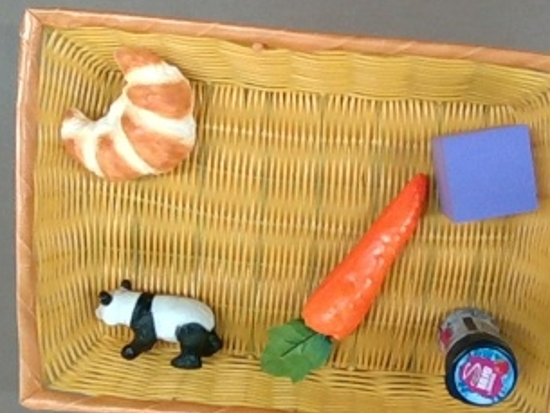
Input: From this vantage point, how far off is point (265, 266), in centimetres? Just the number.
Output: 55.8
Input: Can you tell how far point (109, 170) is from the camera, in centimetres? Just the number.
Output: 52.4
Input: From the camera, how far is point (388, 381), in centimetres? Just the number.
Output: 54.5
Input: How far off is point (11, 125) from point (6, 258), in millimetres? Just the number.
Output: 106
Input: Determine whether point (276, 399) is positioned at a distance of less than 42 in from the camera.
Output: Yes.
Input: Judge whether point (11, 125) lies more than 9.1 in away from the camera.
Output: Yes.
